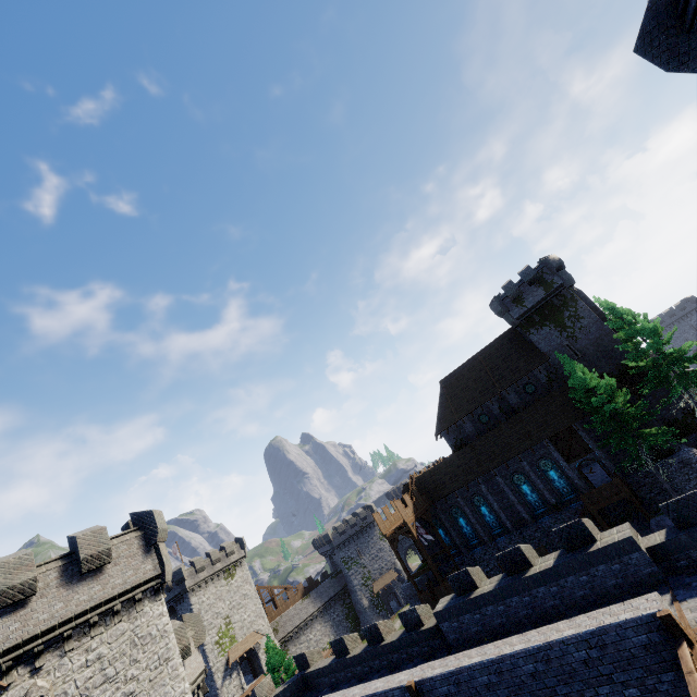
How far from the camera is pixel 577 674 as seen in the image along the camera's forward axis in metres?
11.1

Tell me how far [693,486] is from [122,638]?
3954cm

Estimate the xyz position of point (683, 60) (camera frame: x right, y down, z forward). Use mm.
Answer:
(8423, -7245, 8766)

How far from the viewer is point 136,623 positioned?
699 inches

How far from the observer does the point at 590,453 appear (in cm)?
3169

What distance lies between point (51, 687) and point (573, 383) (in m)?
36.7

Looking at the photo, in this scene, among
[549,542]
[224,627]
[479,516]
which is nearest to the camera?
[549,542]

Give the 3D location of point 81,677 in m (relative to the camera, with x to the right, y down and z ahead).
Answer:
(-11.82, 14.56, 15.41)

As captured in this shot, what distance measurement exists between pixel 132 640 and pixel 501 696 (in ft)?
55.7

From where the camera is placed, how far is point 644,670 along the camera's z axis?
402 inches

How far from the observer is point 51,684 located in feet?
48.4

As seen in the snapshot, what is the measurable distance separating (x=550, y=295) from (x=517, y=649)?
32448 mm

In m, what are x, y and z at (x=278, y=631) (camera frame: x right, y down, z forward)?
(-10.85, 43.66, 53.84)

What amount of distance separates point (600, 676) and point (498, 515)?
27243 millimetres

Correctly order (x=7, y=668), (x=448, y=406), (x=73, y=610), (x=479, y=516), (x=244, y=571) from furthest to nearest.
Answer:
(x=244, y=571), (x=448, y=406), (x=479, y=516), (x=73, y=610), (x=7, y=668)

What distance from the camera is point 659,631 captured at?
33.0 ft

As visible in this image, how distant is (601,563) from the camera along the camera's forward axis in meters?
13.8

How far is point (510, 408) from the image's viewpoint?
38.4 meters

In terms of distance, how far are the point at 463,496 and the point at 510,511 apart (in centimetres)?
472

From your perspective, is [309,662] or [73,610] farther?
[309,662]

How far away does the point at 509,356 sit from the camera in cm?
3972

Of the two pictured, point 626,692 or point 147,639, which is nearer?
point 626,692

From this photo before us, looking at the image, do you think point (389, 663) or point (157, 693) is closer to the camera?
point (157, 693)
